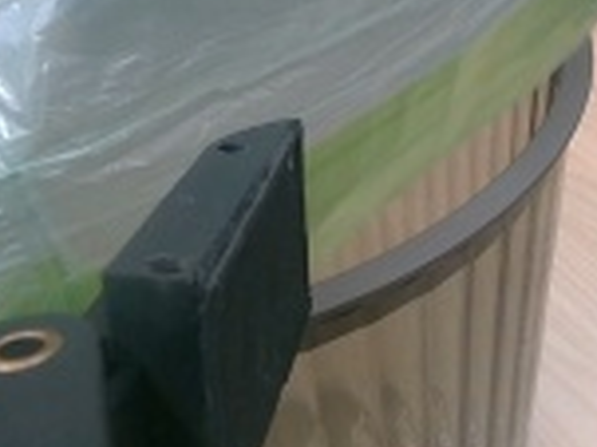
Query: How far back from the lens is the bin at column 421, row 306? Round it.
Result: It's roughly 18 cm from the lens.
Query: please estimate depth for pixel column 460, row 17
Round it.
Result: 12 cm or so.
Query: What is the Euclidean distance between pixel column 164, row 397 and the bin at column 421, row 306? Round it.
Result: 11 cm
